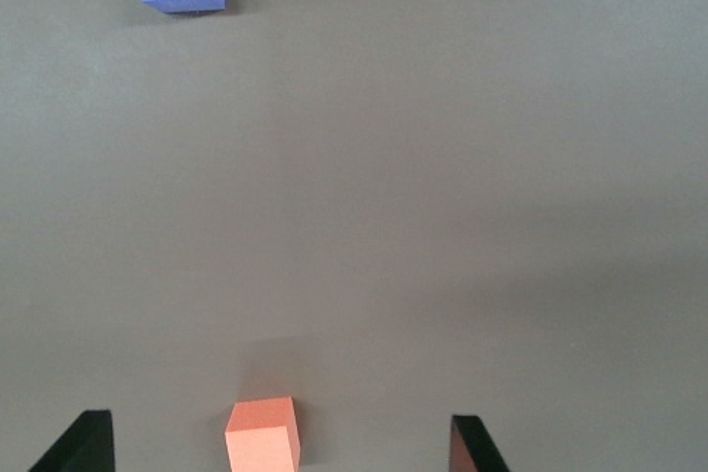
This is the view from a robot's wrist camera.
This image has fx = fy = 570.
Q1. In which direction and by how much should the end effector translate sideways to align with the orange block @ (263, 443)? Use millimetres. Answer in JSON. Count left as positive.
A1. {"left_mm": 44}

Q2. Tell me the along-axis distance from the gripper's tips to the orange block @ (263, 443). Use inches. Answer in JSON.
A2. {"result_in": 14}

